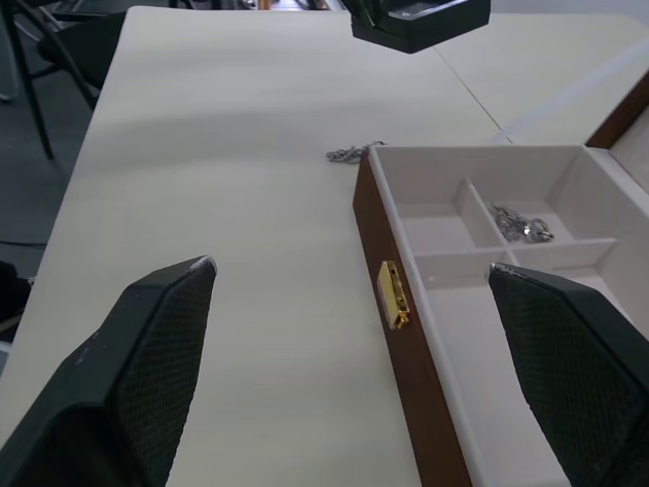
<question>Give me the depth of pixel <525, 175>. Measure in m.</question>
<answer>approximately 0.300 meters</answer>
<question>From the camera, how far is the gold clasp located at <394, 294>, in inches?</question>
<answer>approximately 8.2 inches</answer>
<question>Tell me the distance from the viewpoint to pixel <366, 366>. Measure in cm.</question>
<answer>approximately 22.9 centimeters</answer>
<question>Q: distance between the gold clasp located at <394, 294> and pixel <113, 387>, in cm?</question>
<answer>approximately 16.6 centimeters</answer>
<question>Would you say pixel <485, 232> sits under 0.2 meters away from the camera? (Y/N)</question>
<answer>N</answer>
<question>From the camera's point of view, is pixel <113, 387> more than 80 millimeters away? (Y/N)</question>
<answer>N</answer>
